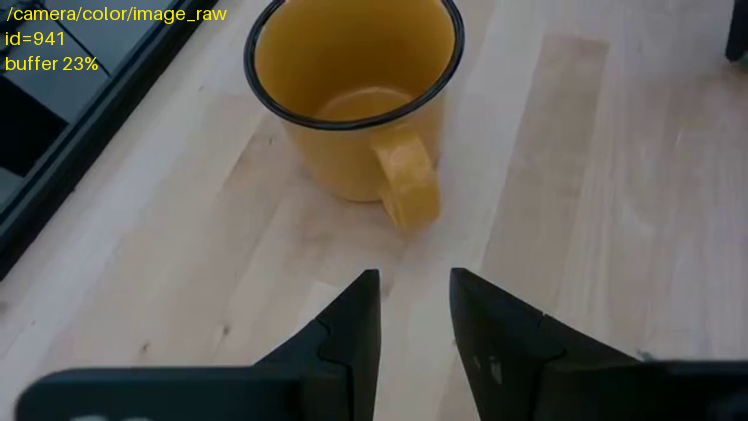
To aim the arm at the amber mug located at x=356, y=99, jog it 2.7cm to the left and 3.9cm up.
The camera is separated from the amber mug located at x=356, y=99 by 28.5cm.
